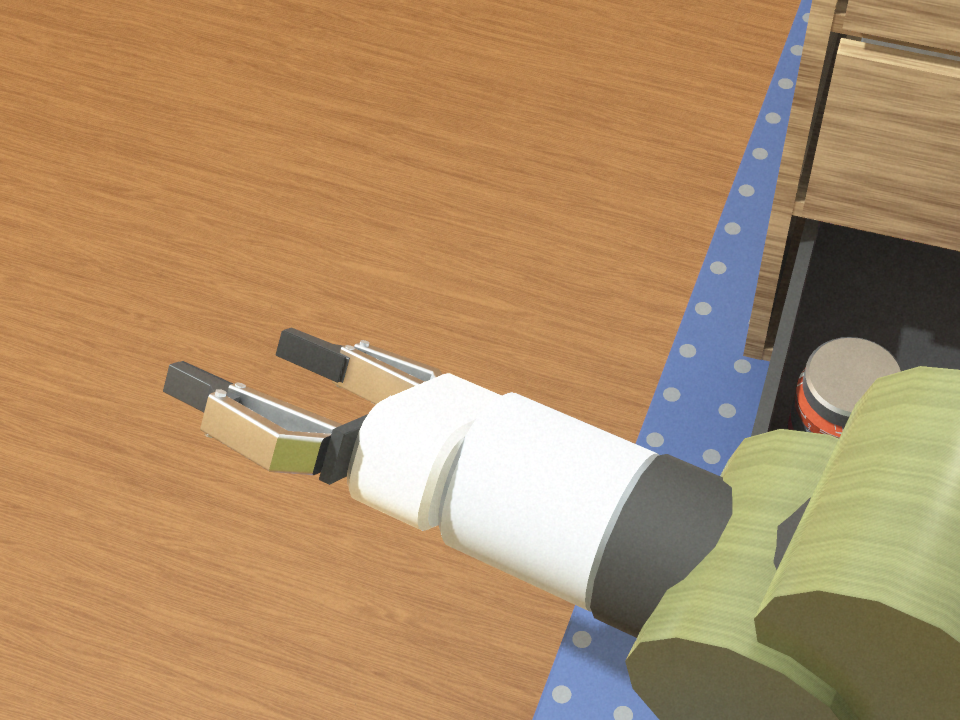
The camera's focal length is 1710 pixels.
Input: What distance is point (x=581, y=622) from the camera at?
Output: About 3.3 ft
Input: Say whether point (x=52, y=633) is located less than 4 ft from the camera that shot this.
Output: No
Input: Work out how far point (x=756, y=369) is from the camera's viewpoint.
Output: About 3.6 ft
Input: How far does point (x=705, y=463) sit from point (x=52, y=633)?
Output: About 3.7 ft
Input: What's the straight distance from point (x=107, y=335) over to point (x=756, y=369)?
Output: About 4.2 ft
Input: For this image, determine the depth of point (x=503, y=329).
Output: About 7.3 ft
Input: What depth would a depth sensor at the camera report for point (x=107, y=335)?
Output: About 7.3 ft
